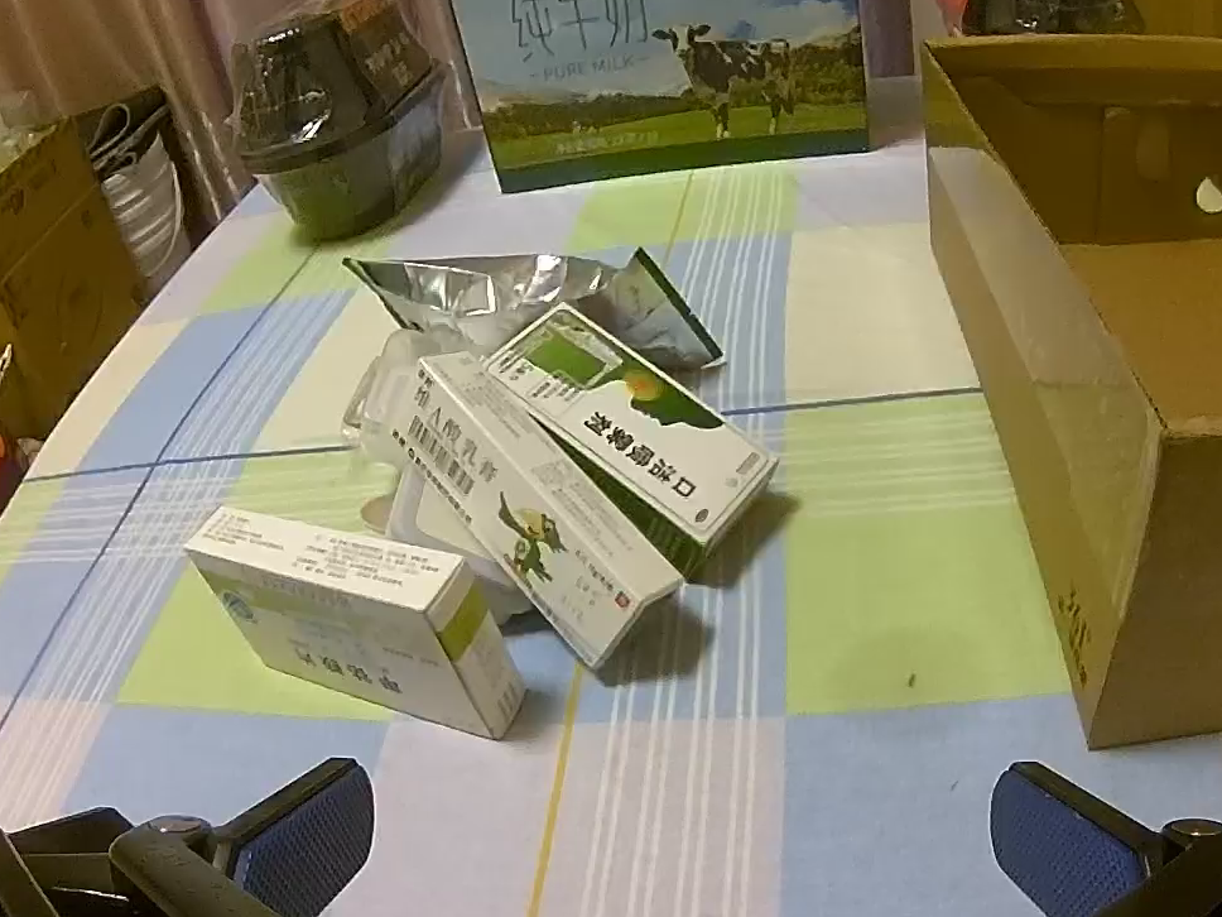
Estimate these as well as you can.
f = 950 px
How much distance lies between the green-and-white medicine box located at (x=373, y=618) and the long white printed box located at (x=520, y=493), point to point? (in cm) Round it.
The green-and-white medicine box located at (x=373, y=618) and the long white printed box located at (x=520, y=493) are 7 centimeters apart.
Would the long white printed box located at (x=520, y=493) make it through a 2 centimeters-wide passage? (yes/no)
No
